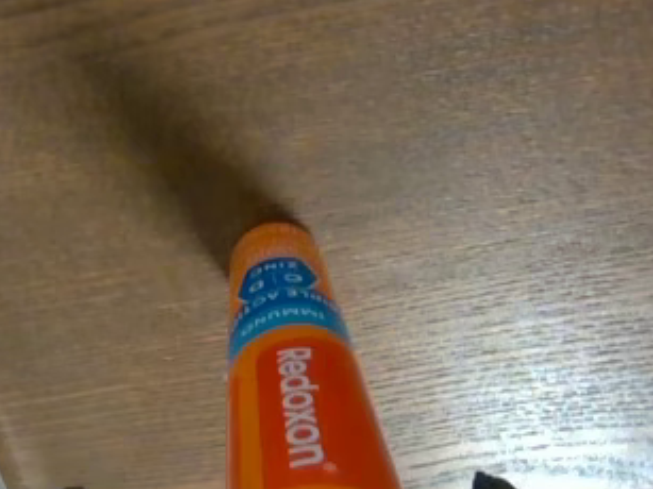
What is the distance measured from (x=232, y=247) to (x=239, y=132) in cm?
3.4

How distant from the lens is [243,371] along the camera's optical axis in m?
0.125

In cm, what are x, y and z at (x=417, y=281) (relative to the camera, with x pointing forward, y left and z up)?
(21.2, -2.7, -1.1)

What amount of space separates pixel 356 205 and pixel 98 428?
109 mm

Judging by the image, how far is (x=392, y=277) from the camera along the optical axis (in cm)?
21.0

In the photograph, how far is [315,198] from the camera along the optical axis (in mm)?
199

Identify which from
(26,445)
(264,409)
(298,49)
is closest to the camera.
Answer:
(264,409)

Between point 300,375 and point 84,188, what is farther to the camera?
point 84,188

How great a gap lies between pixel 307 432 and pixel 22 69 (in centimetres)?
13.3

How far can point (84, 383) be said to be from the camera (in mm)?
209

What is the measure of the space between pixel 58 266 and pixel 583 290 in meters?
0.159

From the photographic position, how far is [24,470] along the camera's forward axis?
217 millimetres

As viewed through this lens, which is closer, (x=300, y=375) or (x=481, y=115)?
(x=300, y=375)

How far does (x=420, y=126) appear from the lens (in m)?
0.196

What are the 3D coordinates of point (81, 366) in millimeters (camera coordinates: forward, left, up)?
(207, 76, -38)

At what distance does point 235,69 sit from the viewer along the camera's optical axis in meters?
0.185

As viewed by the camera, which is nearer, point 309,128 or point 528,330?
point 309,128

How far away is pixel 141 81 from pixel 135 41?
0.034 ft

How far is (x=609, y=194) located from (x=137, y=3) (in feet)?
0.469

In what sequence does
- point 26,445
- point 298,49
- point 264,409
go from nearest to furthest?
point 264,409
point 298,49
point 26,445

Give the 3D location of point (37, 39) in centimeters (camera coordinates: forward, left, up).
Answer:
(17.6, 7.6, 5.4)

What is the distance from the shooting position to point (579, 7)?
0.192 meters

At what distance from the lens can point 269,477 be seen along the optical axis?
0.298 feet
